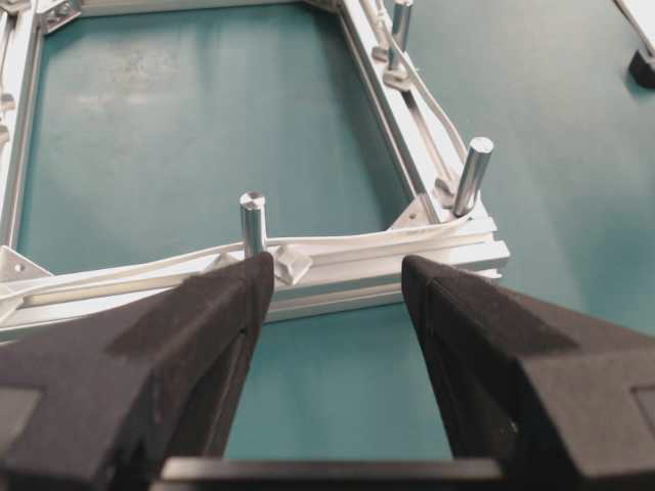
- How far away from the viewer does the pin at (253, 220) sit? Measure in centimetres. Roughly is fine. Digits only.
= 31
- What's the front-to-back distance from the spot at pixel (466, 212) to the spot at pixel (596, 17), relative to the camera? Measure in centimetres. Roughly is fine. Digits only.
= 21
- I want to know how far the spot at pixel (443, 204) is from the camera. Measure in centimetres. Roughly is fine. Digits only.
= 38
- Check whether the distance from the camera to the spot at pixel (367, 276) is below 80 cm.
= Yes
